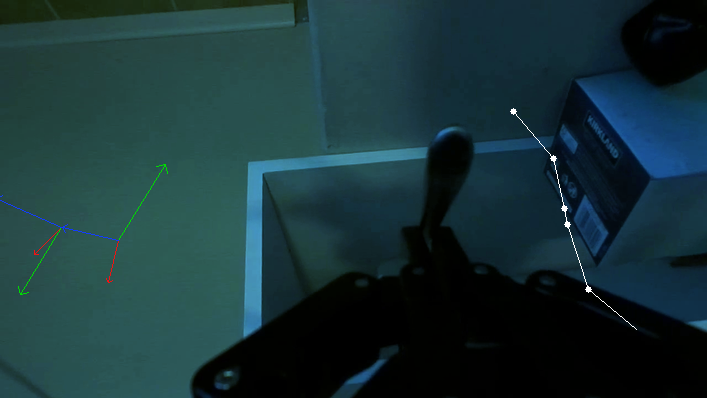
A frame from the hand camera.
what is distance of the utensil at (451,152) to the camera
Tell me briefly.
Around 122 mm.
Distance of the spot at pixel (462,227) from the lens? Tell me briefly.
It's 523 mm away.
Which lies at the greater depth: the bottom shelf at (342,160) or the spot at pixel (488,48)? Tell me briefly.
The bottom shelf at (342,160), it's more distant.
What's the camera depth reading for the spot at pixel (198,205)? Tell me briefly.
Approximately 770 mm.
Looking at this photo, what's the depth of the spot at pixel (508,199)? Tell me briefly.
It's roughly 469 mm from the lens.
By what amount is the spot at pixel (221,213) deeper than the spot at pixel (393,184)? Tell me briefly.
Depth difference is 351 mm.
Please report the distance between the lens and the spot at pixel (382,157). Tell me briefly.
379 mm.
